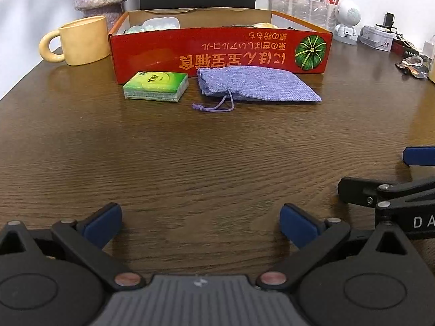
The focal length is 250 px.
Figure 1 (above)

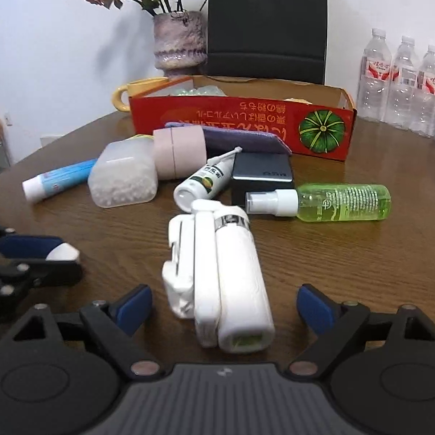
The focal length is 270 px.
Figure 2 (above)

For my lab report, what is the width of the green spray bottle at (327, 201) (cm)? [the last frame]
~3 cm
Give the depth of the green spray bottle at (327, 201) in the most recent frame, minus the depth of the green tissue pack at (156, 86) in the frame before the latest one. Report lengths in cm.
-6 cm
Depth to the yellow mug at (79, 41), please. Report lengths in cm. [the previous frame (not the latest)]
~37 cm
